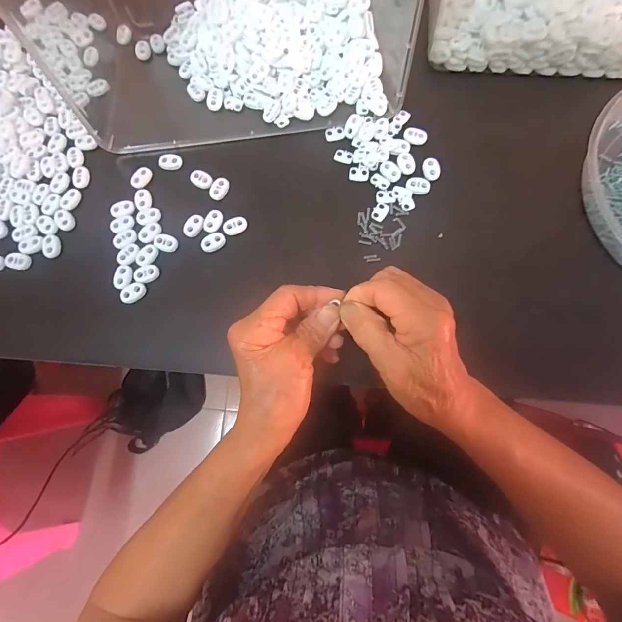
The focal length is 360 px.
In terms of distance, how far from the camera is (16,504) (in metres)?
0.82

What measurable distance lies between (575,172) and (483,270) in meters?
0.12

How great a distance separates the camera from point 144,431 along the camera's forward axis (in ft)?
3.41

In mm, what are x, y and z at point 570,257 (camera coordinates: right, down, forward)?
(241, -50, 333)

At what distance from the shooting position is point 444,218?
13.23 inches

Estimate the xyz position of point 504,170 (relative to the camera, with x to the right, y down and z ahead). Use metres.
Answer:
(0.185, -0.135, 0.340)

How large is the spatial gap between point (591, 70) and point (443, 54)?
0.496ft

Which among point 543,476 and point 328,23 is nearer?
point 543,476

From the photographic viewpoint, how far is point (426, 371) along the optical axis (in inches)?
8.84

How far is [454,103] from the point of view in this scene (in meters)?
0.36

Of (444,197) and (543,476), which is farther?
(444,197)

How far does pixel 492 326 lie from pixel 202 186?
31.2cm

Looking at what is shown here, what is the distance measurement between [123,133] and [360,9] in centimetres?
26.6

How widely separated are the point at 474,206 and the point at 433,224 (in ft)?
0.15

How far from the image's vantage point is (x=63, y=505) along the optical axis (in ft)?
3.09

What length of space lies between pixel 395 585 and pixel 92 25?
1.981 feet

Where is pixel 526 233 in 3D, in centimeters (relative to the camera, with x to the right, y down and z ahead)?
(20.4, -7.4, 33.9)

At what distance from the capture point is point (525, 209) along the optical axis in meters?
0.34

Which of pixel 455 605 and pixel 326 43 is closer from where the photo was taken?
pixel 455 605

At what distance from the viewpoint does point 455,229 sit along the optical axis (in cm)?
33.7

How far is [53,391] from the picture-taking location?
961mm
